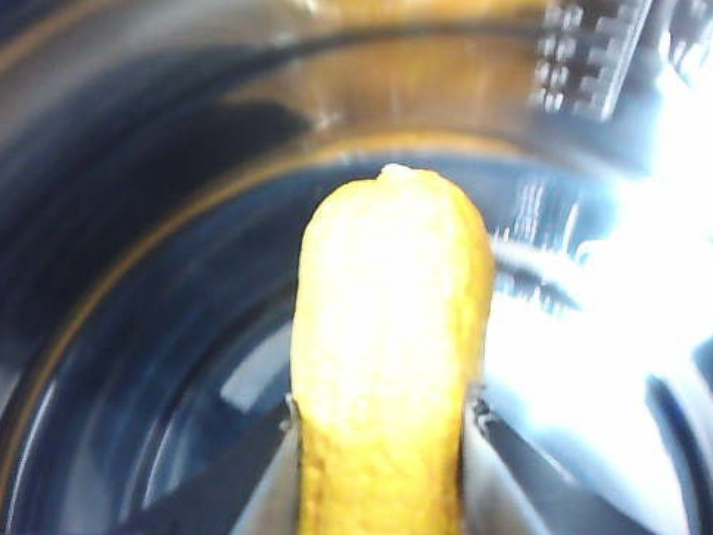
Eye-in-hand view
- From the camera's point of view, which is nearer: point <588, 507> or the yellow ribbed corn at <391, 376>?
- point <588, 507>
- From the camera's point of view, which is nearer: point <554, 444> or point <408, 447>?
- point <408, 447>
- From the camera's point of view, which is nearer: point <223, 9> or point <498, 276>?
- point <223, 9>
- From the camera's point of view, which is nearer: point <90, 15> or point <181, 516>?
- point <181, 516>
